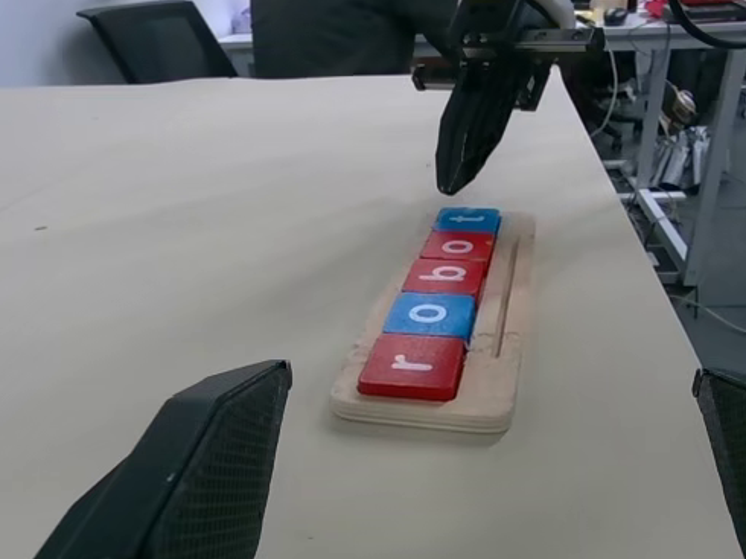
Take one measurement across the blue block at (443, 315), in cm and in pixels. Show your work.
Physical size ~ 3.1 cm
Edge pixels: (390, 311), (473, 318)
Size in pixels = sqrt((473 - 390)**2 + (318 - 311)**2) = 83 px
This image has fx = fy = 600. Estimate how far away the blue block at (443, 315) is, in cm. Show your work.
Distance = focal length * physical size / size in pixels = 600 * 3.1 / 83 = 22.4 cm
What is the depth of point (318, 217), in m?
0.332
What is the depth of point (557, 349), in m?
0.220
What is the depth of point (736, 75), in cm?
135.0
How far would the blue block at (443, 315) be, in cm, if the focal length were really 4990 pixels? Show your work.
Distance = focal length * physical size / size in pixels = 4990 * 3.1 / 83 = 186.4 cm
